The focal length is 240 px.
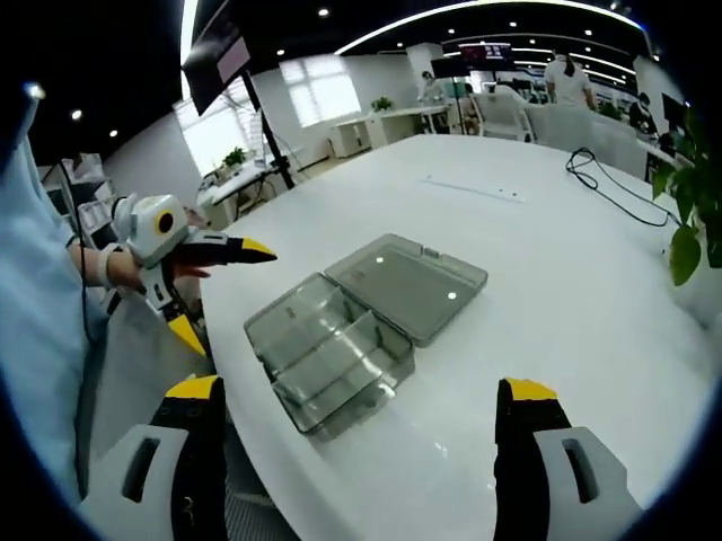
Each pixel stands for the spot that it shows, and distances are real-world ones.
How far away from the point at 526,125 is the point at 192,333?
6.673ft

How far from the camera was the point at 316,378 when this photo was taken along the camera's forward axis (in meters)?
0.210

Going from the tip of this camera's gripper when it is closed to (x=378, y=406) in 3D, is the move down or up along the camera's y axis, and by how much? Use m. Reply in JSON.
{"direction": "down", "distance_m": 0.055}

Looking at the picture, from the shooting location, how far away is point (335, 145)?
168.14 inches

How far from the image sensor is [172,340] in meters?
0.260

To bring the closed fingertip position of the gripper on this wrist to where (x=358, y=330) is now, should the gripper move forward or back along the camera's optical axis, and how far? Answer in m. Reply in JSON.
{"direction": "forward", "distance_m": 0.086}

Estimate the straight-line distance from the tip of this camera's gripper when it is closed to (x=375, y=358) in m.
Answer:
0.107

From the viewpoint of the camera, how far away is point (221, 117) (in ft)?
10.370

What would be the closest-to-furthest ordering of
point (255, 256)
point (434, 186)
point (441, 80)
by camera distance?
1. point (255, 256)
2. point (434, 186)
3. point (441, 80)

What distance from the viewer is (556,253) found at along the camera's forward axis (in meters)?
0.257

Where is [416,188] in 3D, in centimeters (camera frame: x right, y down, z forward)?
(12.8, -20.3, 52.2)

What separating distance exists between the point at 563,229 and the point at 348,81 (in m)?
5.611

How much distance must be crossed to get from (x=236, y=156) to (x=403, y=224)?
10.398 ft

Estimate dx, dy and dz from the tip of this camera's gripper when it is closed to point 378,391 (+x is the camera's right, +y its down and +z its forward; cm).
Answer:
(0.9, 3.2, 5.2)

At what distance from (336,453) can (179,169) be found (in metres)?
4.948

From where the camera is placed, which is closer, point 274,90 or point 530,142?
point 530,142

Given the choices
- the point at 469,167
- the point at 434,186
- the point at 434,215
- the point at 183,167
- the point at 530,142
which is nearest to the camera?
the point at 434,215

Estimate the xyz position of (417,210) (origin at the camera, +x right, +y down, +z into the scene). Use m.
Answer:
(0.108, -0.127, 0.440)

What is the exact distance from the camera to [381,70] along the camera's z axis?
4.099m

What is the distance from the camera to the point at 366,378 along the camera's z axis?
215mm

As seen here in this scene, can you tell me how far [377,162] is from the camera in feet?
2.603

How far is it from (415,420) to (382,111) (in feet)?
14.443

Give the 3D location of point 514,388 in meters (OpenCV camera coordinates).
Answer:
(0.067, 0.049, 0.081)

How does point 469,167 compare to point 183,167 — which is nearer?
point 469,167

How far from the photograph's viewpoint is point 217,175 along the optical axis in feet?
8.726

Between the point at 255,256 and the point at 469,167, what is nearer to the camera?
the point at 255,256

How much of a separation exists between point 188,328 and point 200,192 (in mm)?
3881
